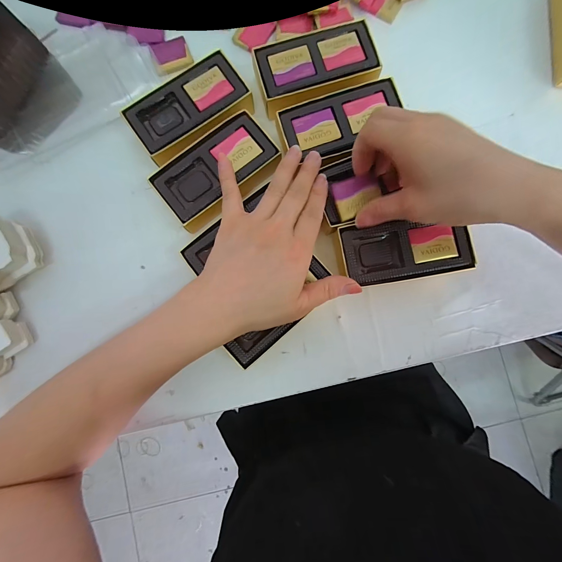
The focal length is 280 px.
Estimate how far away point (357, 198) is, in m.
0.24
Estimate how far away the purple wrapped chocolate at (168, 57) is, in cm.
29.7
